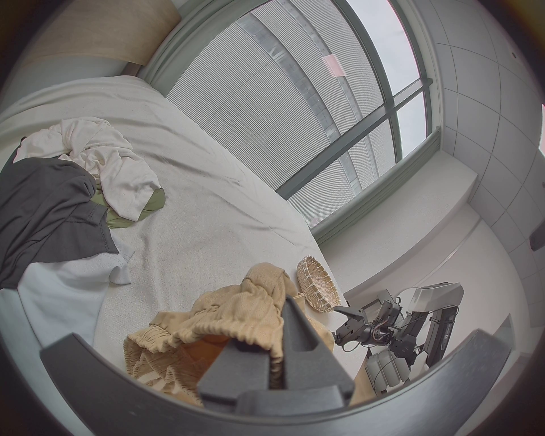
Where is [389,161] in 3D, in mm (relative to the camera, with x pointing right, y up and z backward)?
(1551, 750, -1555)

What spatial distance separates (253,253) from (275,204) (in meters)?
0.644

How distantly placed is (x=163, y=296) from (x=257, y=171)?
1.292 meters

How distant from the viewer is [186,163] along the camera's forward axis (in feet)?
1.516

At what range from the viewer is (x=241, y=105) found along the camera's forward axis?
93.4cm

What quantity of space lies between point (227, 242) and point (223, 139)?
997 millimetres

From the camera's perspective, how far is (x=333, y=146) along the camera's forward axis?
4.376ft

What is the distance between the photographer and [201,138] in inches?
29.27

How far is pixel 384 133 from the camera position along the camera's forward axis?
128.4 cm

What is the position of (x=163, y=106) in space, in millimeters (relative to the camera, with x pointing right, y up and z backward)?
(-594, 616, -567)

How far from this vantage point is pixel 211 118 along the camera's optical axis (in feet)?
3.063

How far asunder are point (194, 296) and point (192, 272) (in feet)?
0.164

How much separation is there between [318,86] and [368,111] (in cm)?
66.4

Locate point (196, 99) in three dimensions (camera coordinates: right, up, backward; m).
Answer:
(-0.545, 0.854, -0.804)

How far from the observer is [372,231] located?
1.755 meters

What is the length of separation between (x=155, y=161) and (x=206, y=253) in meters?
0.306

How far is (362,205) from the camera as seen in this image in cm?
174.0

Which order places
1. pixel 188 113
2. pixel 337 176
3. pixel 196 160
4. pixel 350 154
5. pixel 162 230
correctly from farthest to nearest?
pixel 337 176 > pixel 350 154 > pixel 188 113 > pixel 196 160 > pixel 162 230

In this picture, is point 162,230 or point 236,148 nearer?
point 162,230

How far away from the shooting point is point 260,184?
1111mm

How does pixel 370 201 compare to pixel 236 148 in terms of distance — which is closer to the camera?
pixel 236 148

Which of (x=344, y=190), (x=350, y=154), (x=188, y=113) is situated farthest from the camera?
(x=344, y=190)

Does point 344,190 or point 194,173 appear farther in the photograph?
point 344,190
